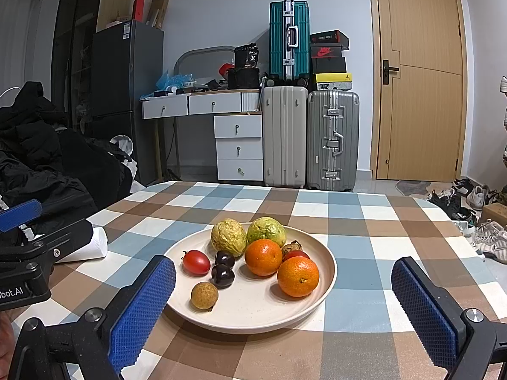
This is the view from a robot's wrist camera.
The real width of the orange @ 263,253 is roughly 4 cm.
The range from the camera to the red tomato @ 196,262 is 28 cm.
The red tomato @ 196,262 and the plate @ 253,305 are 8 cm apart.
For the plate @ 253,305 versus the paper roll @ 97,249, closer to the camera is the plate.
